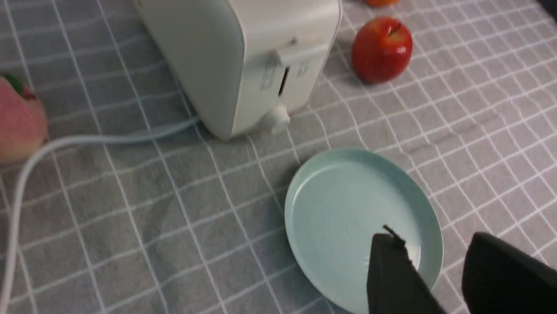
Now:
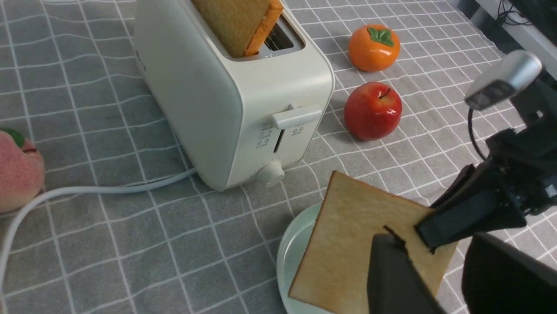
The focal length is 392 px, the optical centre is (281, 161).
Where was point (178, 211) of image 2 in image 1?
[185, 161]
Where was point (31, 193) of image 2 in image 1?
[35, 142]
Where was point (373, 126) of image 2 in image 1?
[382, 67]
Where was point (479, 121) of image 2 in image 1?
[491, 62]
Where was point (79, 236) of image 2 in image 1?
[87, 187]
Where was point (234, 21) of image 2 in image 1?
out of view
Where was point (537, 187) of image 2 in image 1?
moved
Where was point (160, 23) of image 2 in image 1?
out of view
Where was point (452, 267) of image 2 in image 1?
[456, 211]
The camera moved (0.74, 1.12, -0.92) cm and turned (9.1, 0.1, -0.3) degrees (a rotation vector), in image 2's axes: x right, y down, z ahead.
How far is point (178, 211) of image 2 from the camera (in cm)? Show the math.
In image 1: (185, 161)
Lens distortion: small
Without the rotation = (185, 161) rotated by (-9.1, -0.1, 0.3) degrees = (183, 223)
Parallax in y = 223 - 211 = 12 px
Pixels from centre = 223 - 161 = 62 px
Depth = (focal length * move down - pixels from centre * move ahead) / parallax = (392 * 1.12 - 62 * (-0.92)) / 12 = (439.04 - (-57.04)) / 12 = 496.08 / 12 = 41.3 cm
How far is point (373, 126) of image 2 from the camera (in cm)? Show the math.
In image 1: (382, 67)
Lens distortion: small
Without the rotation = (382, 67) rotated by (-9.1, -0.1, 0.3) degrees = (379, 131)
Parallax in x = 379 - 373 = 6 px, too small to triangulate
Estimated depth: about 54.2 cm
